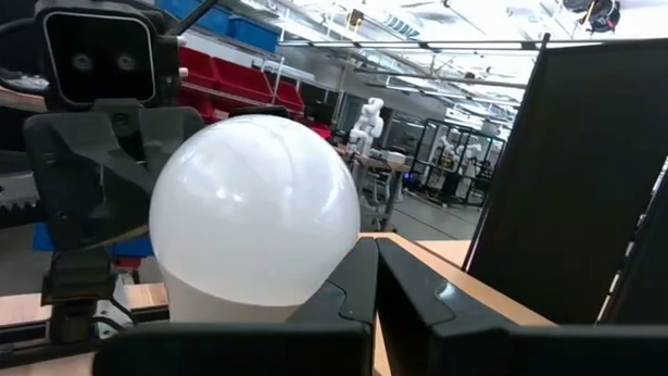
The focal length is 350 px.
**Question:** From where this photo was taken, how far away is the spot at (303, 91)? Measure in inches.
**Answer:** 190.9

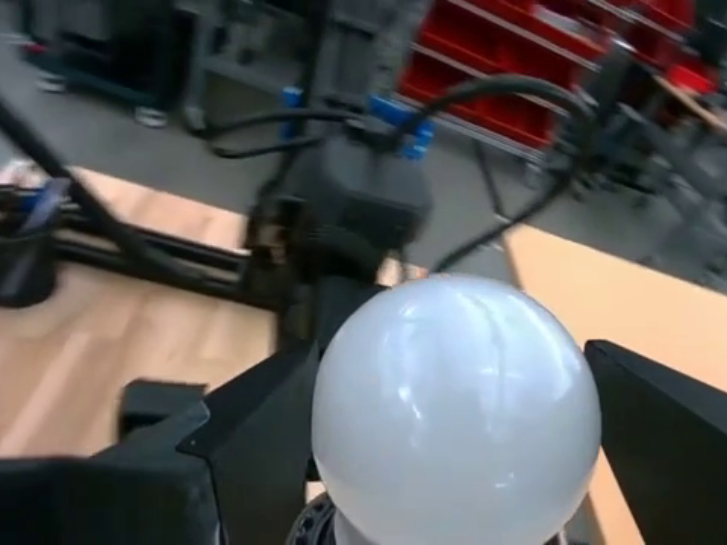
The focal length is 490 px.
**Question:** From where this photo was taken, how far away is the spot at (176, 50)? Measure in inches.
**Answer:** 90.1

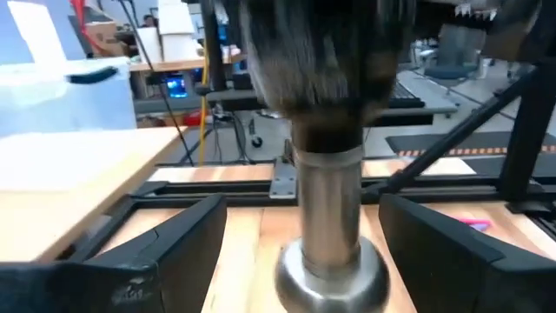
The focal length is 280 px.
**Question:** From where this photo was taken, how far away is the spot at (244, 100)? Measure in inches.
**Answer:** 32.0

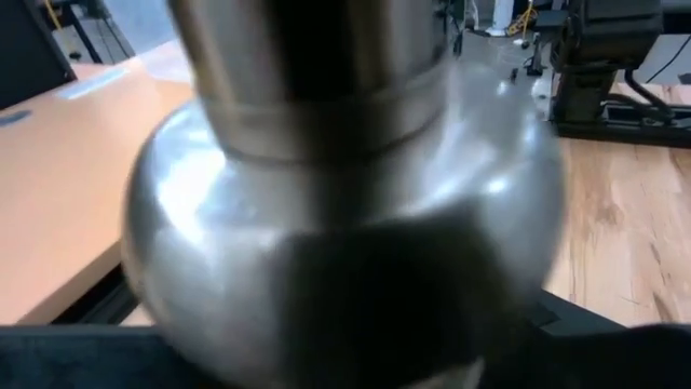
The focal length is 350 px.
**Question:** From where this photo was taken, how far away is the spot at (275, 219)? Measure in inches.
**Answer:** 2.0

